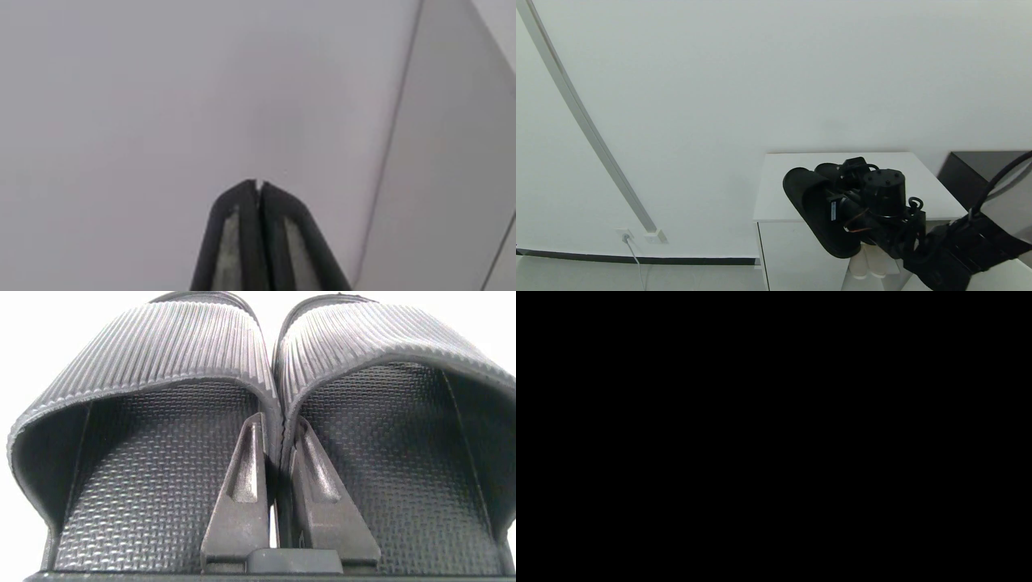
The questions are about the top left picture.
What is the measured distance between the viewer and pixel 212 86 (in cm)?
67.0

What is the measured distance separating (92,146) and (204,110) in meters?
0.133

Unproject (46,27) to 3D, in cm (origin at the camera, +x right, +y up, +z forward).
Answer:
(-20.2, 11.2, 62.4)

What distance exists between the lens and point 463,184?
483 millimetres

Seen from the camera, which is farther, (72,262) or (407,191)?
(72,262)

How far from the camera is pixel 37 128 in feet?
2.272

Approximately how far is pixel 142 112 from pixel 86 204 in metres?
0.151

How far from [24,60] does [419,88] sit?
1.243 ft

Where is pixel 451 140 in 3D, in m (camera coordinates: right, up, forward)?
(0.147, 0.002, 0.516)

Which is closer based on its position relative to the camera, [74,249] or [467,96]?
[467,96]

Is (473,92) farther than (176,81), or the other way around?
(176,81)

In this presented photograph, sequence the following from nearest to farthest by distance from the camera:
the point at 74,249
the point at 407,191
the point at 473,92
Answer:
the point at 473,92 → the point at 407,191 → the point at 74,249

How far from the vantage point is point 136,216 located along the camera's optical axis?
0.772 metres

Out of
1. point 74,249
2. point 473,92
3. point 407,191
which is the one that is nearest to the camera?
point 473,92

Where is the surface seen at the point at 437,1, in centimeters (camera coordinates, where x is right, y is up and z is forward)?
(14.7, 11.7, 57.2)

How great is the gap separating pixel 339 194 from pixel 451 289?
0.271m

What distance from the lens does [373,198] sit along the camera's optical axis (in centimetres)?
75.9

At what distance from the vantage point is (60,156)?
715 mm

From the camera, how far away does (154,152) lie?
0.715m

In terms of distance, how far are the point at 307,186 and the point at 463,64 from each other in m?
0.285

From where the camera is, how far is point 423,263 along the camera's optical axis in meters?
0.568

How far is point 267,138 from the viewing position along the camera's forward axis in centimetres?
70.6

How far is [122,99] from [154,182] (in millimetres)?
114
